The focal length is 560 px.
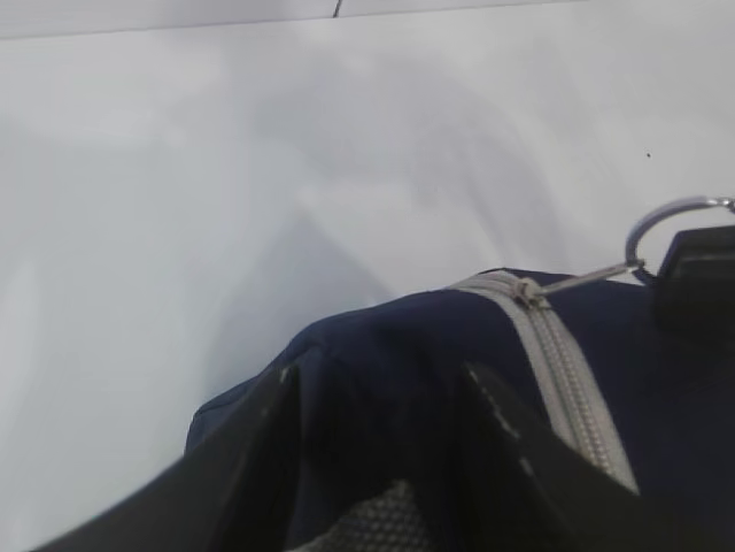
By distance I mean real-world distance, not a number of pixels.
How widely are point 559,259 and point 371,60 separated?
216 millimetres

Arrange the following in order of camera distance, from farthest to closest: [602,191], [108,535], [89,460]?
[602,191], [89,460], [108,535]

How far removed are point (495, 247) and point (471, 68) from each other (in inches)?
6.66

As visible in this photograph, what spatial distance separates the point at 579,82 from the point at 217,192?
13.80 inches

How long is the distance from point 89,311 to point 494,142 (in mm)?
321

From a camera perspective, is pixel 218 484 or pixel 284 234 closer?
pixel 218 484

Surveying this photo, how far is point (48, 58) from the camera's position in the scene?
14.57 inches

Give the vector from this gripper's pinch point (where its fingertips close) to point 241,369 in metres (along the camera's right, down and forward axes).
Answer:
(-0.075, 0.034, 0.209)

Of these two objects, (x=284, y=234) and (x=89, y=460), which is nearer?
(x=89, y=460)

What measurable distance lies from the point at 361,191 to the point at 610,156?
0.24m

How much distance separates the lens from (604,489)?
74 mm

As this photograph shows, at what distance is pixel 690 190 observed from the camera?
20.10 inches

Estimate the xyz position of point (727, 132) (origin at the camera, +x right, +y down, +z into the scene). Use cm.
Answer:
(35.4, -12.2, 56.0)

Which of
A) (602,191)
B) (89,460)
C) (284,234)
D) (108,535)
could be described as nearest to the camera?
(108,535)

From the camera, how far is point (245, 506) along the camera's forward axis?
0.240 ft

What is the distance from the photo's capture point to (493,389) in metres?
0.10

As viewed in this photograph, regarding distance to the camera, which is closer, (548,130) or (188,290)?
(188,290)

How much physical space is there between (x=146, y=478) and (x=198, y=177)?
0.600 ft

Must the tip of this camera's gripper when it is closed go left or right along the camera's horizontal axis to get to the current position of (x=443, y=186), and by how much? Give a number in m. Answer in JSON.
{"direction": "right", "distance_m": 0.056}

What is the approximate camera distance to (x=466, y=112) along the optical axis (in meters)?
0.47

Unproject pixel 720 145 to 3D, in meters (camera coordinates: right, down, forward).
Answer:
(0.340, -0.108, 0.550)

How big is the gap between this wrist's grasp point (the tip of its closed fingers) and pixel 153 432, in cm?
22.4

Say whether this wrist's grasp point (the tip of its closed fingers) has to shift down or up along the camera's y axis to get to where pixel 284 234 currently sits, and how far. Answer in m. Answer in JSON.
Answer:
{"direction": "up", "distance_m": 0.047}

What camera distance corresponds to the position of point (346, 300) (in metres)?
0.37

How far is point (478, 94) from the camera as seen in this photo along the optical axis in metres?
0.48

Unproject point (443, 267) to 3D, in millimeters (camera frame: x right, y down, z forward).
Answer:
(54, 7, 398)

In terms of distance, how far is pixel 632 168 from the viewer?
498mm
